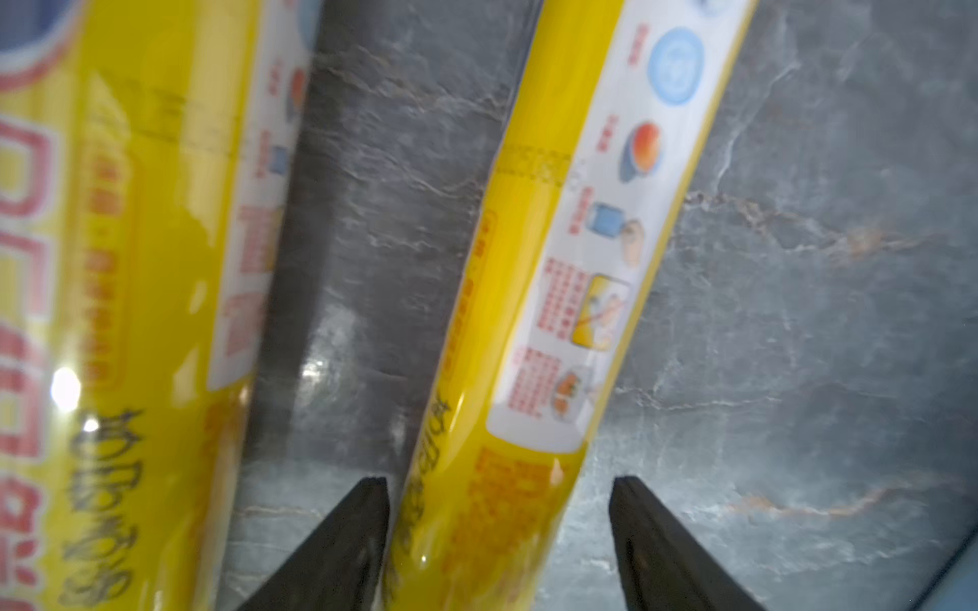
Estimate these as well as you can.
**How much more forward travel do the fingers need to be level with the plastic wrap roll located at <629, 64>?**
0.7 cm

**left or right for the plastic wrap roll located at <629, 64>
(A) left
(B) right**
(B)

